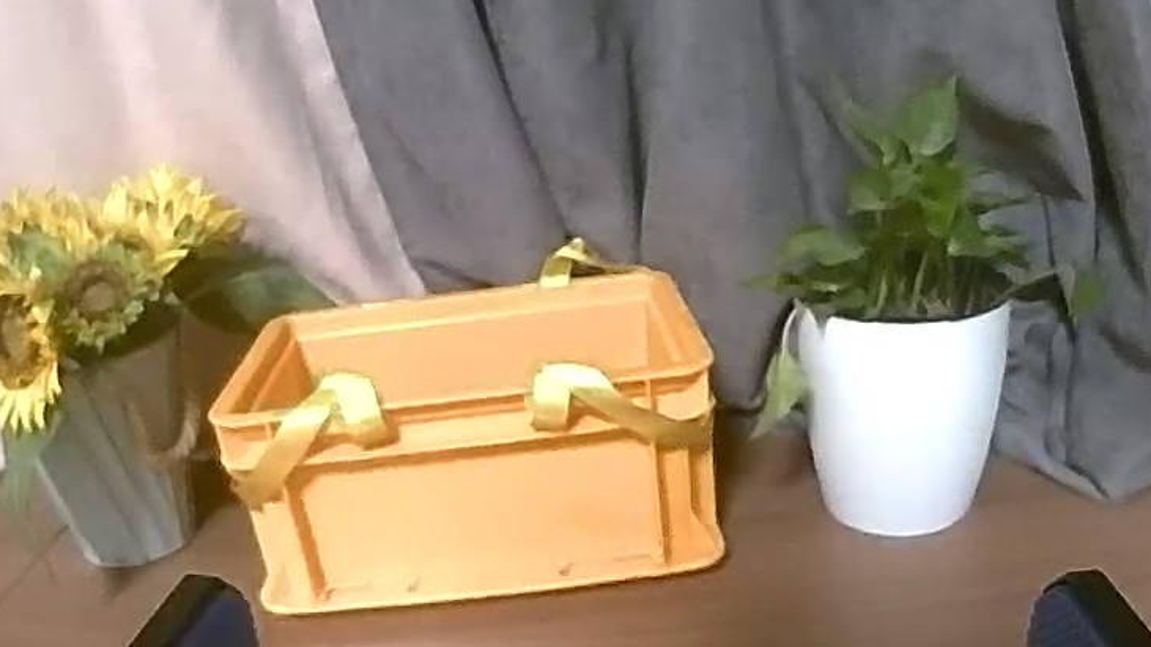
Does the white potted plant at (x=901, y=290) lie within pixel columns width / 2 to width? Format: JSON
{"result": "yes"}
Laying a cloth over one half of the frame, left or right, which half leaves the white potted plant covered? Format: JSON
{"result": "right"}
